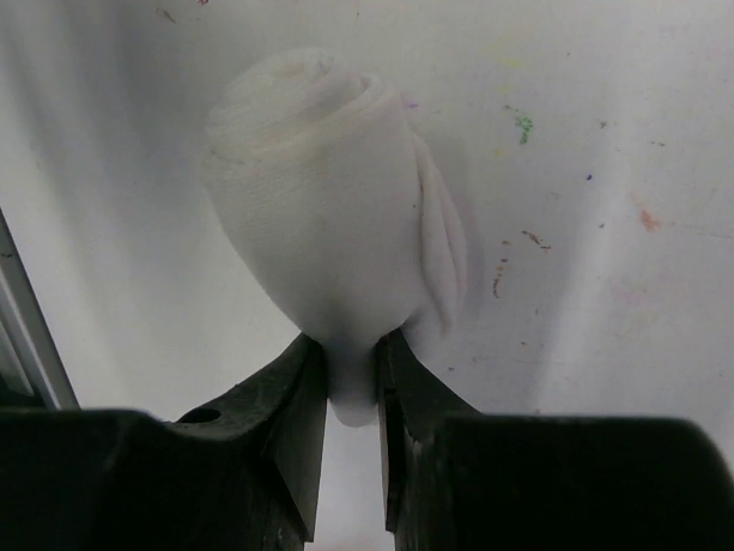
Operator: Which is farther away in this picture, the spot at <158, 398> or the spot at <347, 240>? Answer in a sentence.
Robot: When the spot at <158, 398> and the spot at <347, 240> are compared by camera distance, the farther is the spot at <158, 398>.
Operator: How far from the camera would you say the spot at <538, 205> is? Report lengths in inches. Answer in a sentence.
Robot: The z-distance from the camera to the spot at <538, 205> is 4.9 inches.
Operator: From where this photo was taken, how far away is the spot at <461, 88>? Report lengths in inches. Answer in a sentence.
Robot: The estimated depth of the spot at <461, 88> from the camera is 4.6 inches.
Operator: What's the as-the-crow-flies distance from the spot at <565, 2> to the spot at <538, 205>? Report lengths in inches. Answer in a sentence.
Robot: The direct distance between the spot at <565, 2> and the spot at <538, 205> works out to 1.9 inches.
